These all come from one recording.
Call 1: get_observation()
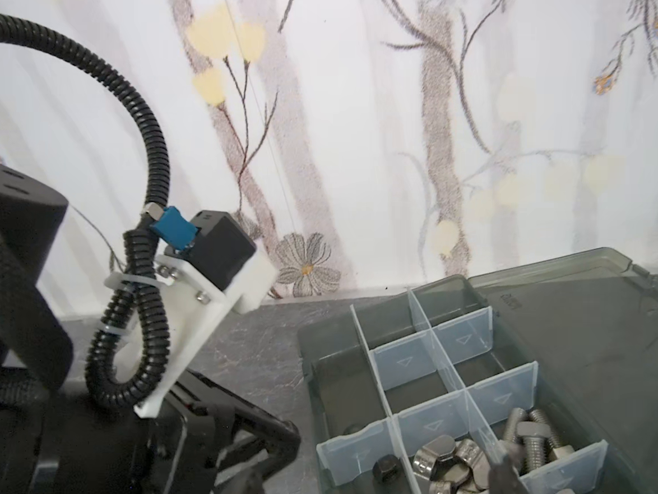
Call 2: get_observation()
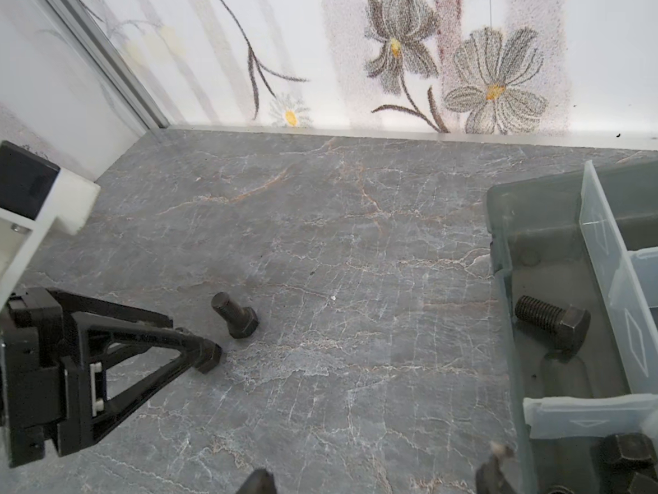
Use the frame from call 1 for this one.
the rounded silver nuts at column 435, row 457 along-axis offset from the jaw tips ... 0.147 m
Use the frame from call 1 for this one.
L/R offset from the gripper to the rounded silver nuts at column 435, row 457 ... 0.055 m to the right
